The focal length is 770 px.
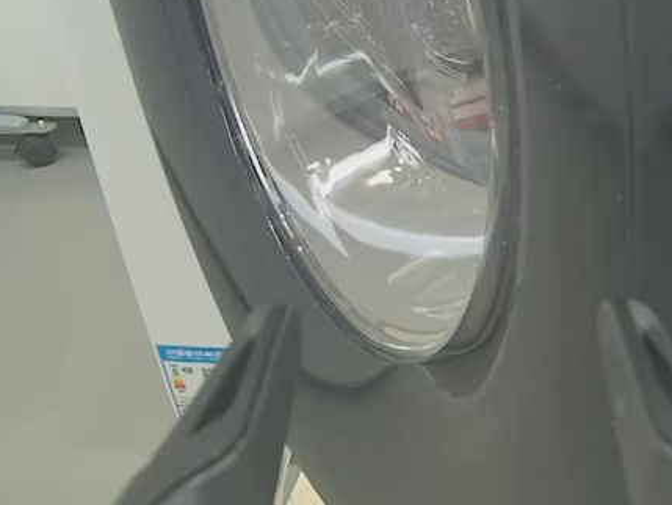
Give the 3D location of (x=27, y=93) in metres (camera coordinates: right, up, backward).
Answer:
(-0.494, 0.257, -1.291)

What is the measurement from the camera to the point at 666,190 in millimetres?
101

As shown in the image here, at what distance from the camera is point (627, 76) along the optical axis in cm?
9.8

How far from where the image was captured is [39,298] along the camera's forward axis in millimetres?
988

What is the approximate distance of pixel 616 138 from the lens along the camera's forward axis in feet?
0.34

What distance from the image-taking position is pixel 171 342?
647mm

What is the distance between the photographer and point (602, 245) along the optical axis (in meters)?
0.12

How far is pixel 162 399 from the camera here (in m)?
0.81

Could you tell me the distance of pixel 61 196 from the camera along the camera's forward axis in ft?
3.96

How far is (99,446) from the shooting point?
768 millimetres
